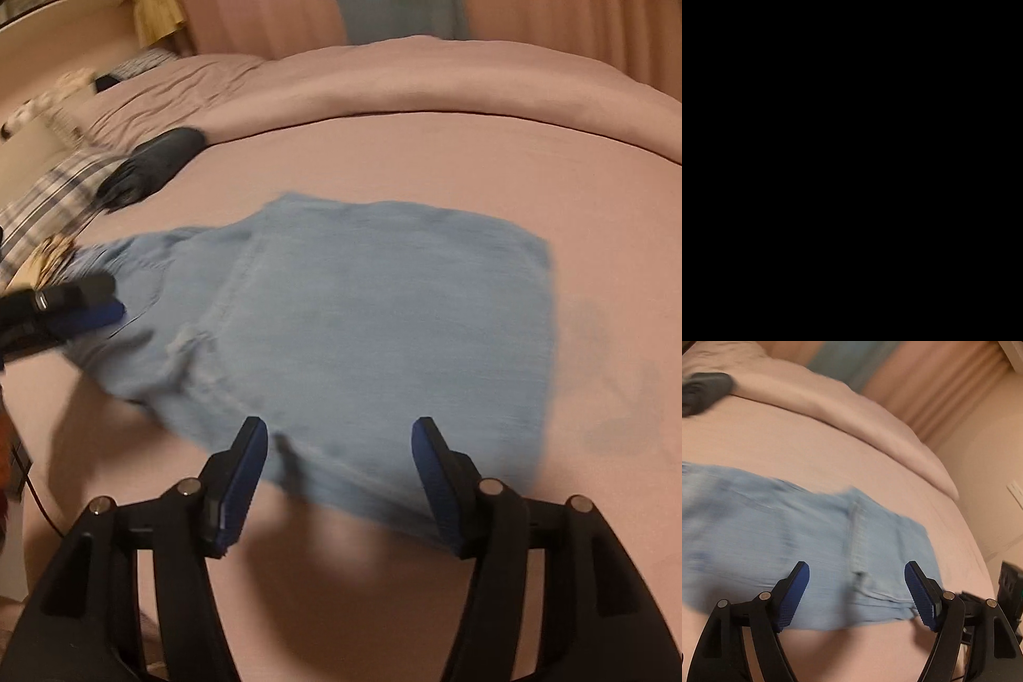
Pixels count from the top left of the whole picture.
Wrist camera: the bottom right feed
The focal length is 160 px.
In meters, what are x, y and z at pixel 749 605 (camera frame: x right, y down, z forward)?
(-0.053, 0.047, 0.058)

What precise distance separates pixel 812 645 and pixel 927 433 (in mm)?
1441

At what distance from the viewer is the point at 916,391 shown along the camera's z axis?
2.870ft

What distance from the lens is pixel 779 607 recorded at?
6.2 cm

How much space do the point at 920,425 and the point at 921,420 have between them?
4.9 cm

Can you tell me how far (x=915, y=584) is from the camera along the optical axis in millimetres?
89

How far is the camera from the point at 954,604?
0.058 metres

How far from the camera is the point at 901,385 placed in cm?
85.2

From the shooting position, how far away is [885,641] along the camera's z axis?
164 millimetres

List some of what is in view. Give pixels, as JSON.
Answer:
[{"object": "pink bed sheet", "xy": [780, 445]}, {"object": "pants", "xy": [775, 540]}]

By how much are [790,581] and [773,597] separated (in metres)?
0.017

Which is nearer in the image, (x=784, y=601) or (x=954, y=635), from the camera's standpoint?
(x=954, y=635)

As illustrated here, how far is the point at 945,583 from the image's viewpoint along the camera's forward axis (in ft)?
1.007

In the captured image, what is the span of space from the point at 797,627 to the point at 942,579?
32.4 centimetres

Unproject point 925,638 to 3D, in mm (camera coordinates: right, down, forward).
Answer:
(120, 213, 187)

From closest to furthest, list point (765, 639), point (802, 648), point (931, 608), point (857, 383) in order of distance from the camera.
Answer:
point (765, 639), point (931, 608), point (802, 648), point (857, 383)

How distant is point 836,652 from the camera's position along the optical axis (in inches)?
5.17
